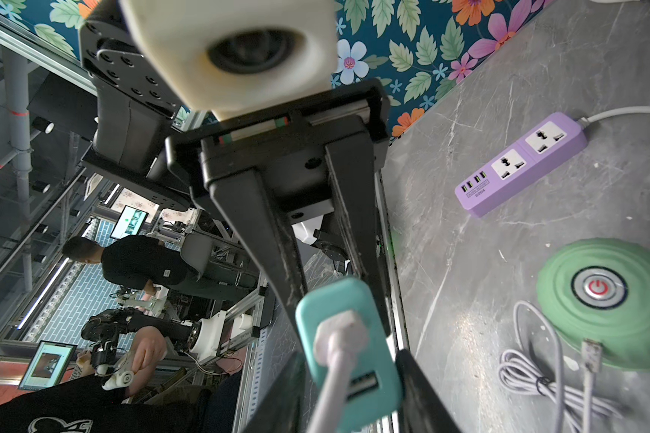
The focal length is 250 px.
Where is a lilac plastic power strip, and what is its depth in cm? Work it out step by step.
Pixel: (554, 140)
Edge pixels: (508, 147), (532, 183)
Size in the image = sqrt((532 - 508)^2 + (183 - 147)^2) = 43 px
Actual size ≈ 5.8 cm
Depth = focal length * actual size / size in the image = 250 * 5.8 / 43 = 33.7 cm
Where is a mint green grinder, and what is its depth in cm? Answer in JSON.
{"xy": [614, 293], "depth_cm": 17.6}
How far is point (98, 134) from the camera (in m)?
0.251
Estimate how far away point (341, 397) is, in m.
0.060
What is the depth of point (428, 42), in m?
0.540
